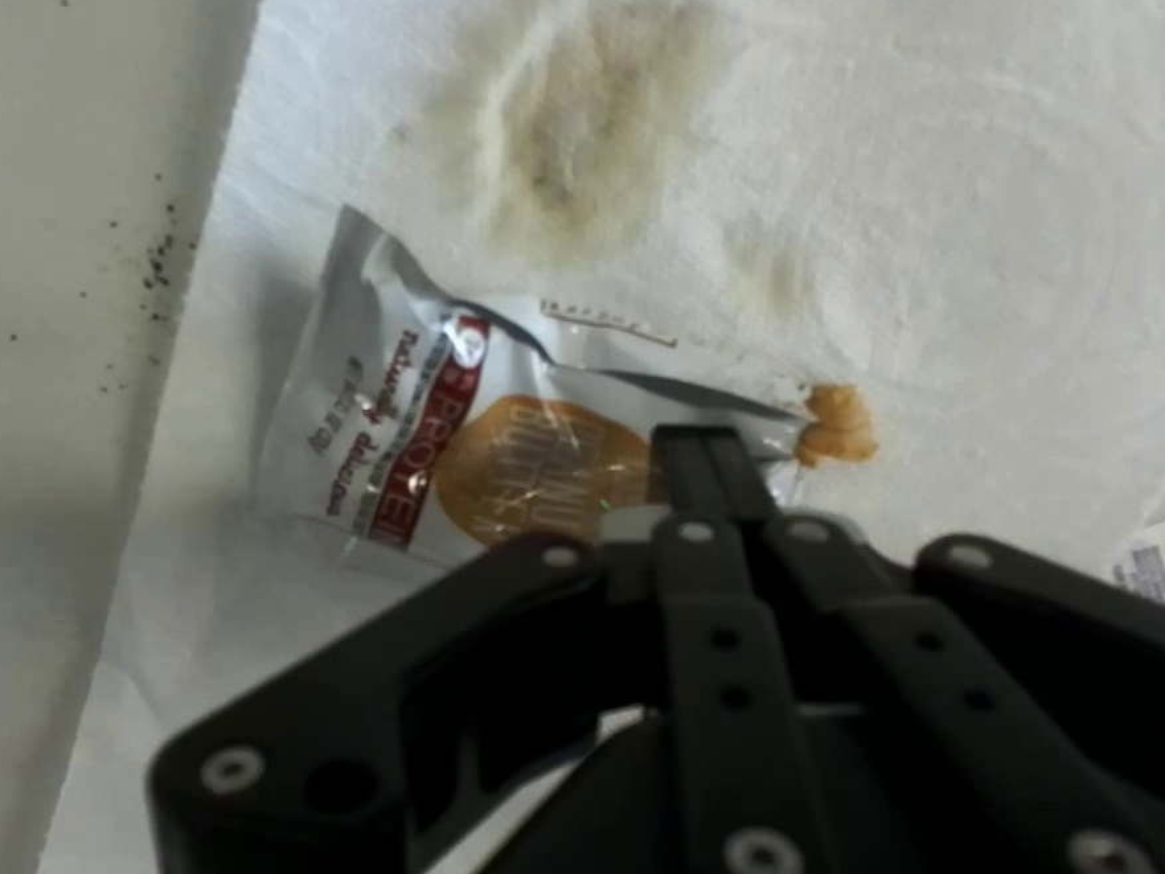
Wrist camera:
Which direction should a lid resting on the brownish stain be shifted in the image to cover the orange-brown blob instead, right or left?
=> right
Tapping the orange-brown blob on its left edge sends it which way, away from the centre or toward the centre of the image?
=> away from the centre
If the photo is revealed on screen with an upward wipe, which of the orange-brown blob or the brownish stain shows up first?
=> the orange-brown blob
If a printed copy of the photo were rotated by 180 degrees twice, where would the white paper towel at (x=999, y=172) be, left or right?
=> right
